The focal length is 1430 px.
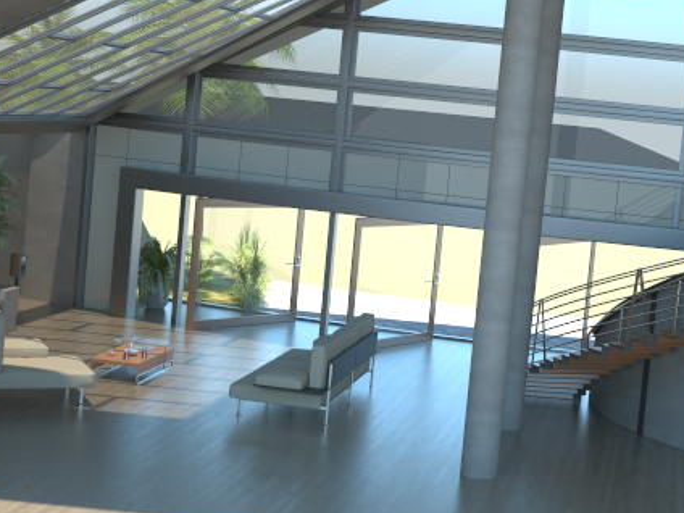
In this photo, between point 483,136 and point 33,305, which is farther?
point 33,305

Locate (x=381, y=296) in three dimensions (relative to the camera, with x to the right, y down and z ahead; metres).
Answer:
(0.59, 0.59, 21.31)

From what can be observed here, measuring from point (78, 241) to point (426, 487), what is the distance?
1046cm

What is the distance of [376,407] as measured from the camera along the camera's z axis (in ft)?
57.2

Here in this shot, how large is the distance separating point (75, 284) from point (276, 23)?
5.67m

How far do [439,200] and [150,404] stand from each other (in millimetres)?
5901

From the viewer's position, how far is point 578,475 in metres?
14.9

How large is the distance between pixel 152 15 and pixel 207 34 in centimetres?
248

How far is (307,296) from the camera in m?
25.9

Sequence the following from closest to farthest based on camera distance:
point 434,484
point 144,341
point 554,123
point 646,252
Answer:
point 434,484 < point 144,341 < point 554,123 < point 646,252

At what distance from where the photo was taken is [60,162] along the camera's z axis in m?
23.0

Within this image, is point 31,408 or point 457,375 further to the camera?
point 457,375

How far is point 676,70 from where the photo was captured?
19.8 metres

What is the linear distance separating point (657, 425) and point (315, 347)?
4163 millimetres

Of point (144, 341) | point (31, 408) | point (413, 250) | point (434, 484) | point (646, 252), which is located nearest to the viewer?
point (434, 484)

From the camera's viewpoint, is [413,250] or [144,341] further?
[413,250]

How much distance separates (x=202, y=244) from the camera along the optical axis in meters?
21.7

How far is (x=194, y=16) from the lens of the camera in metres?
17.8

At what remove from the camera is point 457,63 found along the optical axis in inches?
807

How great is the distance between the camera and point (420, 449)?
611 inches

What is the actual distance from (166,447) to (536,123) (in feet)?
17.9

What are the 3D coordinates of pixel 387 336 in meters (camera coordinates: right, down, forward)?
(0.70, 1.20, 21.60)

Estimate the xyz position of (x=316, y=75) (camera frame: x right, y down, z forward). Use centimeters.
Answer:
(-36, -266, 2114)
